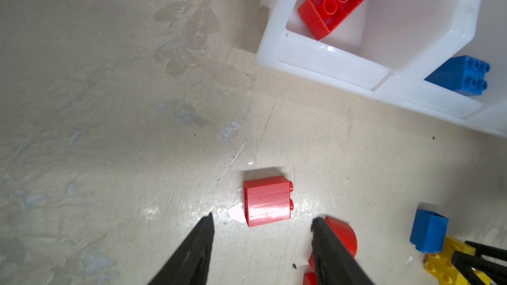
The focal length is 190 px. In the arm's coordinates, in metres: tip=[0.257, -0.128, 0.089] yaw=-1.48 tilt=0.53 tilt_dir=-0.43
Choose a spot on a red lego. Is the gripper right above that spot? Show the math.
Red lego: at (333, 2)
Spot straight below the gripper: (237, 181)
Offset right in the image ≈ 0.076 m
Offset up in the image ≈ 0.142 m
Image right, in the arm's axes = (cos(yaw), sin(yaw)) = (cos(-1.48), sin(-1.48)) = (0.091, -0.996)
Image up, in the arm's axes = (-sin(yaw), cos(yaw)) = (0.996, 0.091)
Move = offset right × image right + offset up × image up = 0.076 × (0.091, -0.996) + 0.142 × (0.996, 0.091) = (0.148, -0.063) m
Target = tip + move = (0.257, -0.128) + (0.148, -0.063) = (0.405, -0.191) m
Distance to move = √(0.148² + (-0.063)²) = 0.161 m
Lined up (within 0.02 m)? 0.161 ≥ 0.02, so no
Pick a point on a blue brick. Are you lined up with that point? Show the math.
Blue brick: at (430, 228)
Spot straight below the gripper: (237, 181)
Offset right in the image ≈ 0.217 m
Offset up in the image ≈ -0.066 m
Image right, in the arm's axes = (cos(yaw), sin(yaw)) = (cos(-1.48), sin(-1.48)) = (0.091, -0.996)
Image up, in the arm's axes = (-sin(yaw), cos(yaw)) = (0.996, 0.091)
Move = offset right × image right + offset up × image up = 0.217 × (0.091, -0.996) + (-0.066) × (0.996, 0.091) = (-0.046, -0.222) m
Target = tip + move = (0.257, -0.128) + (-0.046, -0.222) = (0.211, -0.350) m
Distance to move = √((-0.046)² + (-0.222)²) = 0.227 m
Lined up (within 0.02 m)? 0.227 ≥ 0.02, so no
